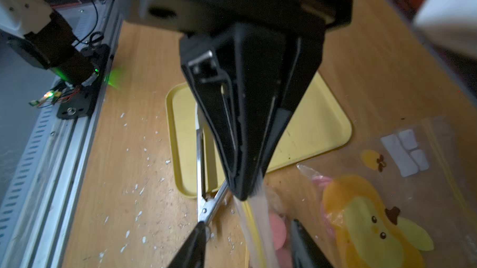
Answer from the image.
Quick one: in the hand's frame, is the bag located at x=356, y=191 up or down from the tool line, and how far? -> It's 81 millimetres down in the gripper's frame.
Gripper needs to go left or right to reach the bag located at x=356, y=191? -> Right, I think.
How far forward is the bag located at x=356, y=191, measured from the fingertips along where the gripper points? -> The bag located at x=356, y=191: 108 millimetres.
